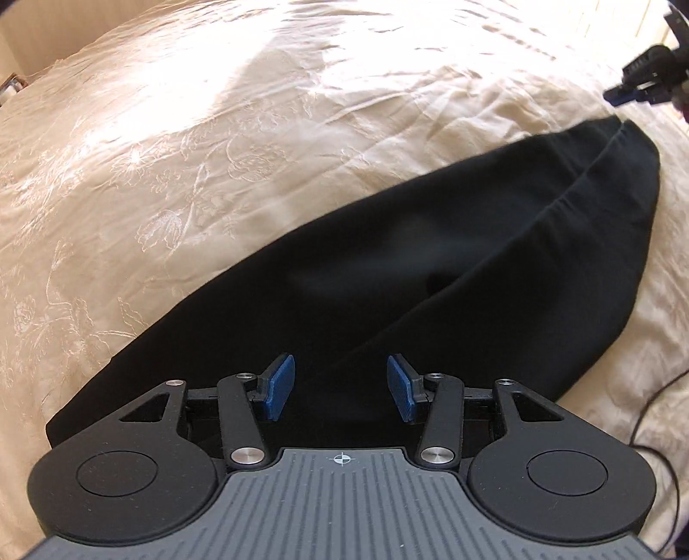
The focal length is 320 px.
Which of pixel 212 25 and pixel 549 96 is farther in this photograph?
pixel 212 25

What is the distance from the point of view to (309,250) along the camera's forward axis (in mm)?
226

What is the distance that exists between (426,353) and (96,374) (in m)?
0.245

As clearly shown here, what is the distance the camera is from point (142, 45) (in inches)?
19.57

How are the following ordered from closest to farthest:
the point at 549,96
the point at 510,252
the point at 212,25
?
the point at 510,252
the point at 549,96
the point at 212,25

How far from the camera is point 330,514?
0.046m

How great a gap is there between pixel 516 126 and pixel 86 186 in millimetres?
539

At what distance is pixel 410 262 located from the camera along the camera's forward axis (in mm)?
219

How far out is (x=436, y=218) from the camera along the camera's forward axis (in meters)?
0.244

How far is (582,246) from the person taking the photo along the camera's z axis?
238mm

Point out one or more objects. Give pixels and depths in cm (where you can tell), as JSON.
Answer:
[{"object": "cream embroidered bedspread", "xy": [193, 181], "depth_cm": 27.7}, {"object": "thin cable", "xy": [649, 403]}]

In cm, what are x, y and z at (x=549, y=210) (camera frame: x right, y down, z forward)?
(20.0, -7.1, 25.2)

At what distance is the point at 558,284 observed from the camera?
0.220 meters

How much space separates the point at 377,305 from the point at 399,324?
1.9 cm

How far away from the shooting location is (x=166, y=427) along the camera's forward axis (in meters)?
0.066

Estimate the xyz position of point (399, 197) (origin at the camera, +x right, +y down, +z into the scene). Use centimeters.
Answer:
(4.8, -7.1, 25.1)

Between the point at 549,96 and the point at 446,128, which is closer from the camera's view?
the point at 446,128
